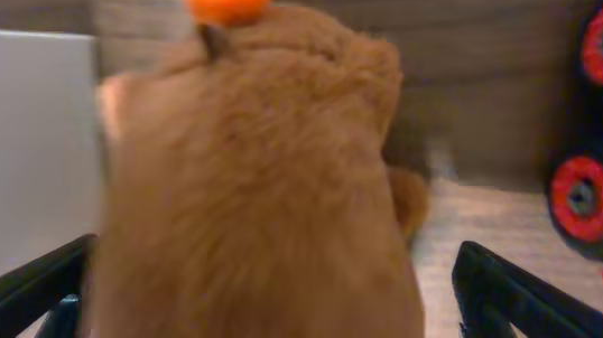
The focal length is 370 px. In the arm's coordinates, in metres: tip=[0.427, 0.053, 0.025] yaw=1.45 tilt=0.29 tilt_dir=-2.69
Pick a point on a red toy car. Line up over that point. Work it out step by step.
Red toy car: at (599, 159)
Where the gripper would land: (291, 215)
Gap right in the image ~ 0.083 m
Gap up in the image ~ 0.029 m
Image right, in the arm's axes = (cos(yaw), sin(yaw)) = (cos(1.45), sin(1.45)) = (0.121, 0.993)
Image up, in the arm's axes = (-sin(yaw), cos(yaw)) = (-0.993, 0.121)
Move = gap right * image right + gap up * image up = 0.083 * (0.121, 0.993) + 0.029 * (-0.993, 0.121) = (-0.019, 0.086) m
Goal = tip + move = (0.427, 0.053) + (-0.019, 0.086) = (0.408, 0.139) m
Distance to move = sqrt((-0.019)**2 + 0.086**2) = 0.088 m
Already lined up (within 0.02 m)? 0.088 >= 0.02, so no
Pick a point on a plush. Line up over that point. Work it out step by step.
Plush: at (256, 193)
Where the gripper would land: (291, 215)
Gap right in the image ~ -0.003 m
Gap up in the image ~ 0.024 m
Image right, in the arm's axes = (cos(yaw), sin(yaw)) = (cos(1.45), sin(1.45)) = (0.121, 0.993)
Image up, in the arm's axes = (-sin(yaw), cos(yaw)) = (-0.993, 0.121)
Move = gap right * image right + gap up * image up = -0.003 * (0.121, 0.993) + 0.024 * (-0.993, 0.121) = (-0.024, 0.000) m
Goal = tip + move = (0.427, 0.053) + (-0.024, 0.000) = (0.403, 0.053) m
Distance to move = sqrt((-0.024)**2 + 0.000**2) = 0.024 m
Already lined up (within 0.02 m)? 0.024 >= 0.02, so no
